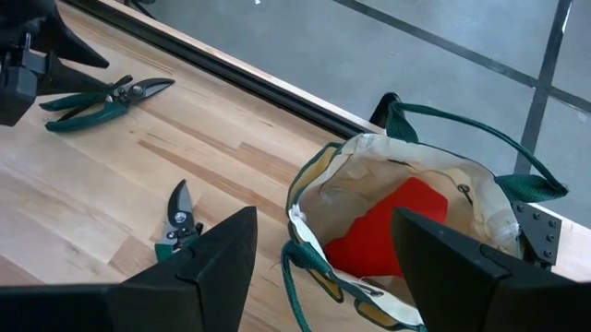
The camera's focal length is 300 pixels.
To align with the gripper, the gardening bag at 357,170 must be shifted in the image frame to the left.
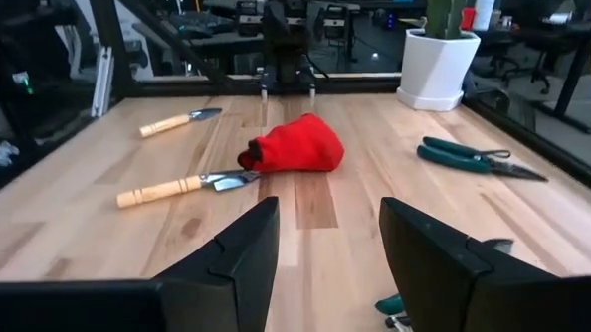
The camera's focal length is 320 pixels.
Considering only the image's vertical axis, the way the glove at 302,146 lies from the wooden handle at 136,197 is up.
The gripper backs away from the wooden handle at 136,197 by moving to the right.
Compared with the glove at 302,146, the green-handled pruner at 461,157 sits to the right in the photo.
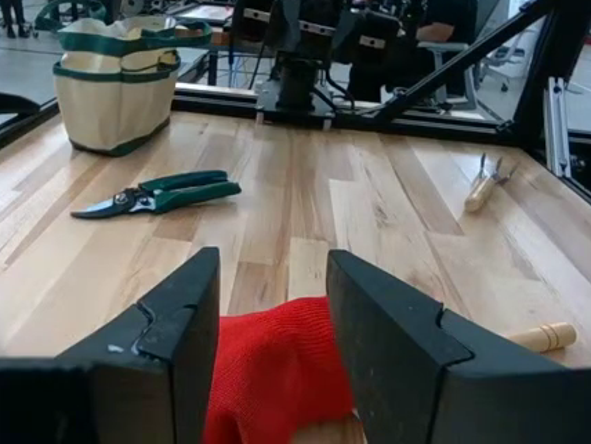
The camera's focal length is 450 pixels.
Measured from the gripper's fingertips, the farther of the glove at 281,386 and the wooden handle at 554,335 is the wooden handle.
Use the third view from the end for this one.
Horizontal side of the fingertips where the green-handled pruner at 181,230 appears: left
